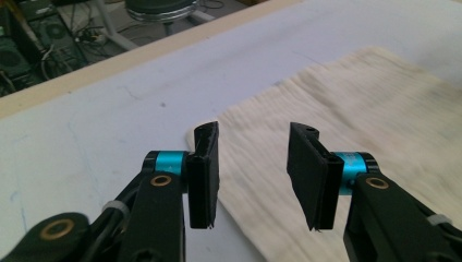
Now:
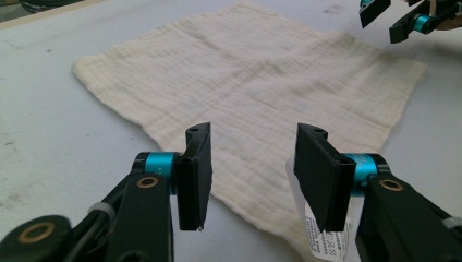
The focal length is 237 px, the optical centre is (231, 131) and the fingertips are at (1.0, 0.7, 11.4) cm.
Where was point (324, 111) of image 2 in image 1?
out of view
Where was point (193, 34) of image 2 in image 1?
[318, 96]
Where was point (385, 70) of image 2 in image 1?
out of view
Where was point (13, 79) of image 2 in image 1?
[132, 141]
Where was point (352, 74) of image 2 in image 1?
out of view
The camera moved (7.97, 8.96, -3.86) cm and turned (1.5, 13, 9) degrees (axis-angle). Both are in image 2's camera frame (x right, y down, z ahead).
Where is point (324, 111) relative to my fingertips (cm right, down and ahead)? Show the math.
Match in image 1: out of view, so can't triangulate
Estimated depth ~ 22.8 cm
Right of the camera = (x - centre x) * depth / focal length = (324 - 231) * 22.8 / 237 = 8.9 cm
Down from the camera = (y - centre y) * depth / focal length = (111 - 131) * 22.8 / 237 = -1.9 cm
From the fingertips = (right, down, depth) - fingertips = (8.9, -1.9, 22.8) - (1.0, 0.7, 11.4) = (7.9, -2.6, 11.4) cm
Between the fingers? no
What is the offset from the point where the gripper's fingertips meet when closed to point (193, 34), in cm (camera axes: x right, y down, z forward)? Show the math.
Match in image 1: (318, 96)
Lens distortion: small
With the camera's turn undone = (318, 96) rotated by (-1.5, -13, -9) degrees = (255, 96)
Shift in x = 255 - 193 = 62 px
Pixels from centre = 255 - 231 = 24 px
Depth = (focal length * move right - pixels from centre * move ahead) / shift = (237 * 7.97 - 24 * (-3.86)) / 62 = (1888.89 - (-92.64)) / 62 = 1981.53 / 62 = 32.0 cm
Right of the camera = (x - centre x) * depth / focal length = (193 - 231) * 32.0 / 237 = -5.1 cm
Down from the camera = (y - centre y) * depth / focal length = (34 - 131) * 32.0 / 237 = -13.1 cm
From the fingertips = (right, down, depth) - fingertips = (-5.1, -13.1, 32.0) - (1.0, 0.7, 11.4) = (-6.1, -13.8, 20.6) cm
Between the fingers? no
